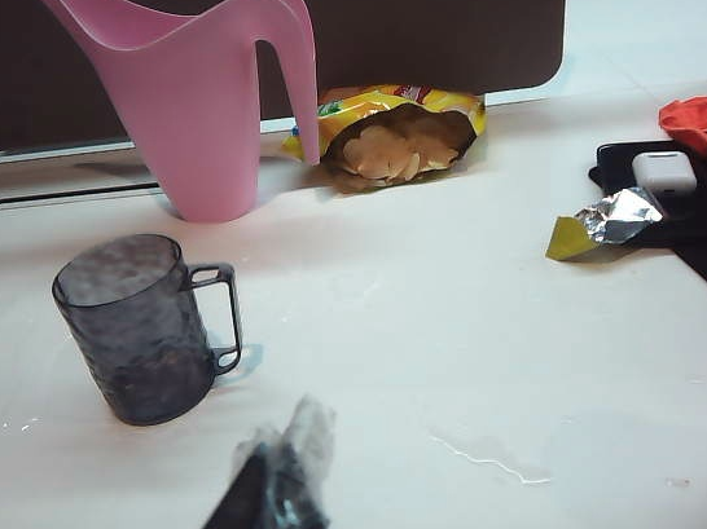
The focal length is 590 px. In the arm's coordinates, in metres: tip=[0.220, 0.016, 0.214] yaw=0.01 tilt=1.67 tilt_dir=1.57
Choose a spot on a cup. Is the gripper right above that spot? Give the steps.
Cup: pixel (108, 283)
Spot straight below the gripper: below the image
Gap right in the image ~ -0.156 m
Gap up in the image ~ 0.250 m
Image right, in the arm's axes = (cos(yaw), sin(yaw)) = (cos(0.01), sin(0.01)) = (1.000, 0.010)
Image up, in the arm's axes = (-sin(yaw), cos(yaw)) = (-0.010, 1.000)
Move = gap right * image right + gap up * image up = -0.156 * (1.000, 0.010) + 0.250 * (-0.010, 1.000) = (-0.159, 0.248) m
New position = tip + move = (0.220, 0.016) + (-0.159, 0.248) = (0.061, 0.264) m
Length of the move = sqrt((-0.159)**2 + 0.248**2) = 0.295 m
Lined up (within 0.02 m)? 0.295 >= 0.02, so no
